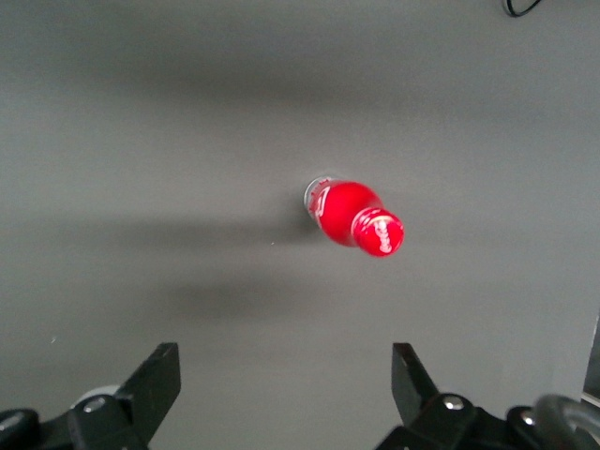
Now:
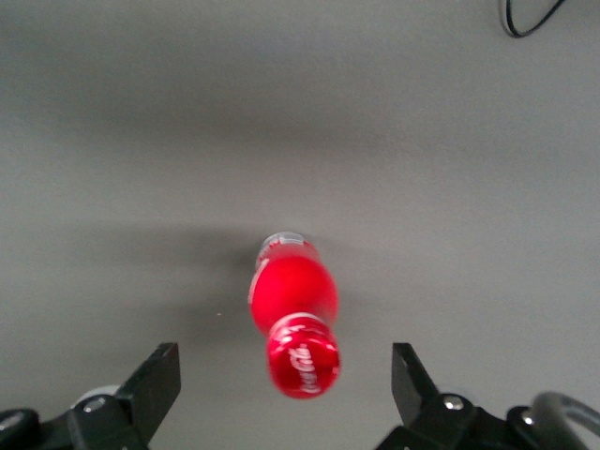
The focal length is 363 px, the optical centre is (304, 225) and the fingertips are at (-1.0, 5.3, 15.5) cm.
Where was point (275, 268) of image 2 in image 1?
[337, 190]
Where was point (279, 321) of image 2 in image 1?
[356, 215]
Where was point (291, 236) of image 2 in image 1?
[333, 177]
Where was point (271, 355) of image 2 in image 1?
[358, 232]
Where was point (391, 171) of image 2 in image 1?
[411, 126]
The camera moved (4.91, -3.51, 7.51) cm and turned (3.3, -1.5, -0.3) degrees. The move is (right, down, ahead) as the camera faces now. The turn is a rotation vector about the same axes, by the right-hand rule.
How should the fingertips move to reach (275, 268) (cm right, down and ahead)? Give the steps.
In image 1: (337, 190)
Lens distortion: small
With the camera's turn undone = (337, 190) rotated by (-3.3, 1.5, 0.3) degrees = (347, 211)
Parallax in x = 347 − 275 = 72 px
Pixels from centre = 347 − 304 = 43 px
Depth = (focal length × move right − pixels from centre × move ahead) / parallax = (363 × 4.91 − 43 × 7.51) / 72 = (1782.33 − 322.93) / 72 = 1459.4 / 72 = 20.3 cm
Right of the camera = (x − centre x) × depth / focal length = (275 − 304) × 20.3 / 363 = -1.6 cm
Down from the camera = (y − centre y) × depth / focal length = (268 − 225) × 20.3 / 363 = 2.4 cm
Offset = (right, down, depth) − fingertips = (-1.6, 2.4, 20.3) − (-1.0, 5.3, 15.5) = (-0.6, -2.9, 4.8) cm
Between the fingers? no
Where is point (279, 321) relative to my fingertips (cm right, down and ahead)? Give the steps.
In image 1: (356, 215)
Lens distortion: small
With the camera's turn undone = (356, 215) rotated by (-3.3, 1.5, 0.3) degrees = (366, 236)
Parallax in x = 366 − 279 = 87 px
Pixels from centre = 366 − 304 = 62 px
Depth = (focal length × move right − pixels from centre × move ahead) / parallax = (363 × 4.91 − 62 × 7.51) / 87 = (1782.33 − 465.62) / 87 = 1316.71 / 87 = 15.1 cm
Right of the camera = (x − centre x) × depth / focal length = (279 − 304) × 15.1 / 363 = -1.0 cm
Down from the camera = (y − centre y) × depth / focal length = (321 − 225) × 15.1 / 363 = 4.0 cm
Offset = (right, down, depth) − fingertips = (-1.0, 4.0, 15.1) − (-1.0, 5.3, 15.5) = (0.0, -1.3, -0.4) cm
Between the fingers? maybe
